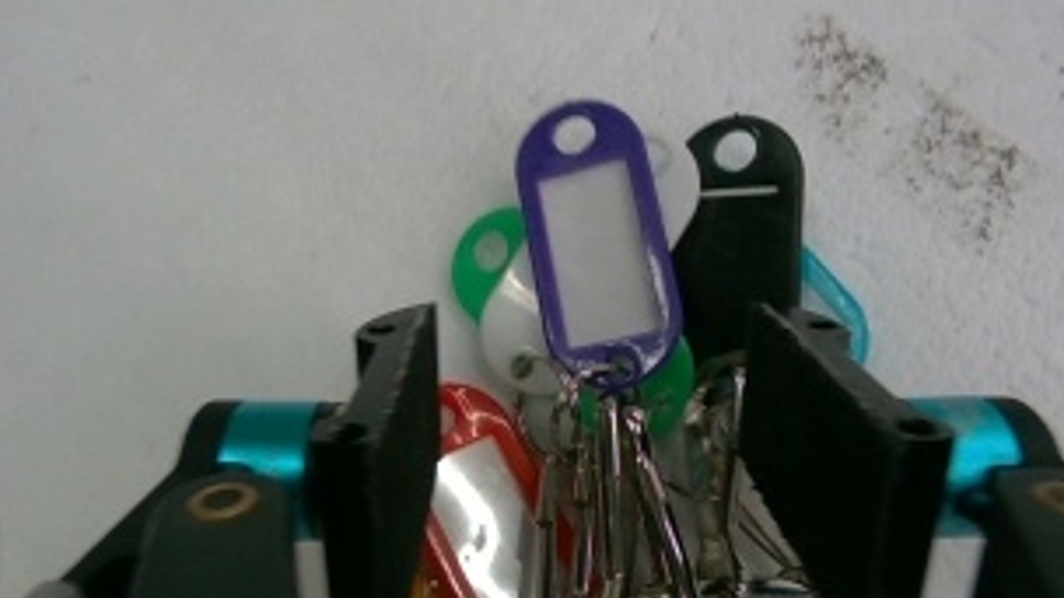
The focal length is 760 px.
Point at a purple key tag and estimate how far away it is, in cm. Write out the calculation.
Position in the image: (582, 173)
Endpoints: (533, 259), (663, 231)
Span in the image = √((663 - 533)² + (259 - 231)²) = 133 px
Actual span ≈ 2.1 cm
Depth = focal length · actual span / span in the image = 760 · 2.1 / 133 = 12.0 cm
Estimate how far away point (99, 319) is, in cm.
13.7
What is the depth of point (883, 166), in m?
0.14
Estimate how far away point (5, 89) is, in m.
0.16
